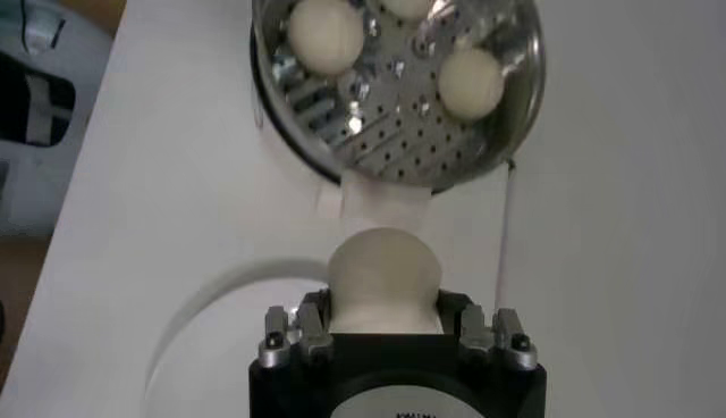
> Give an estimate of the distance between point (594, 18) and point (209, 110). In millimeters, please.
Around 729 mm.
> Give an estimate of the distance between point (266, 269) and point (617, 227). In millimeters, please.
Around 621 mm.
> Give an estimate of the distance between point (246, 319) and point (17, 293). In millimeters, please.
Around 939 mm.
